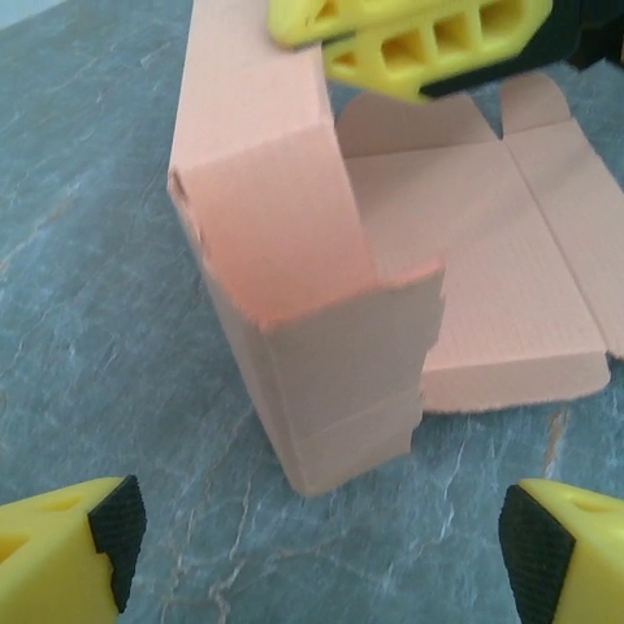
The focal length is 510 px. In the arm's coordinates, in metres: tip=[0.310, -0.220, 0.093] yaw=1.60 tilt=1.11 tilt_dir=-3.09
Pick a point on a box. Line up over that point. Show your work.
Box: pixel (297, 260)
Going straight down, the gripper lands at: (339, 587)
Error right in the image ≈ -0.004 m
Error up in the image ≈ 0.047 m
Image right, in the arm's axes = (cos(yaw), sin(yaw)) = (cos(1.60), sin(1.60)) = (-0.029, 1.000)
Image up, in the arm's axes = (-sin(yaw), cos(yaw)) = (-1.000, -0.029)
Move = error right × image right + error up × image up = -0.004 × (-0.029, 1.000) + 0.047 × (-1.000, -0.029) = (-0.047, -0.005) m
Goal = tip + move = (0.310, -0.220) + (-0.047, -0.005) = (0.263, -0.225) m
Distance to move = √((-0.047)² + (-0.005)²) = 0.047 m
Lined up before moving (within 0.02 m)? 0.047 ≥ 0.02, so no
